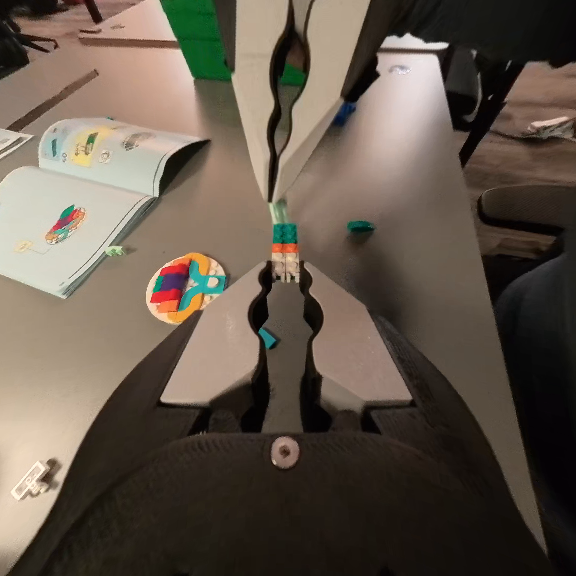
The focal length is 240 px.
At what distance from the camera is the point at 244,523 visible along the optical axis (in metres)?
0.041

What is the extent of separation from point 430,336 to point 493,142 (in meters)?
1.919

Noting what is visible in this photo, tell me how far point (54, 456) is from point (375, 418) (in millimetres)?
192

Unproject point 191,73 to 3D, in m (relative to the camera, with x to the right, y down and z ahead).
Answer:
(-0.168, -0.372, 0.420)

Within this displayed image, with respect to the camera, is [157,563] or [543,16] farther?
[543,16]

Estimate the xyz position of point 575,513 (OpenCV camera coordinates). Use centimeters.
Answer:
(16.9, 13.2, 14.2)

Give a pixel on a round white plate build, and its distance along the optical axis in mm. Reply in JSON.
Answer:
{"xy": [187, 286], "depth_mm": 195}

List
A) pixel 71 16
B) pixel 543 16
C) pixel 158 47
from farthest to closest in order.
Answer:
1. pixel 71 16
2. pixel 158 47
3. pixel 543 16

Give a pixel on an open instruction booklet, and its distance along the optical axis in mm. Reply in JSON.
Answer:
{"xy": [78, 218], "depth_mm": 238}

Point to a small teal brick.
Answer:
[268,338]

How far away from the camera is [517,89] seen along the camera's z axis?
5.752 ft

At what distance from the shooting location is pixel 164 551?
0.038 meters

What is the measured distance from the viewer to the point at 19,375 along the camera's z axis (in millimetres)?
167

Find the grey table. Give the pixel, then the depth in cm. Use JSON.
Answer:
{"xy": [389, 280], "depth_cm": 19.6}

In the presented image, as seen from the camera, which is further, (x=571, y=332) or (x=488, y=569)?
(x=571, y=332)

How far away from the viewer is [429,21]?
0.200 meters

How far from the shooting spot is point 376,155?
28.2 cm

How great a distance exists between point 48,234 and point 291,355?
0.847ft

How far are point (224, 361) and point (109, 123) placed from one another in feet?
1.285

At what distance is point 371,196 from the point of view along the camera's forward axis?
24.7cm

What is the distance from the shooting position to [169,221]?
23.9 centimetres
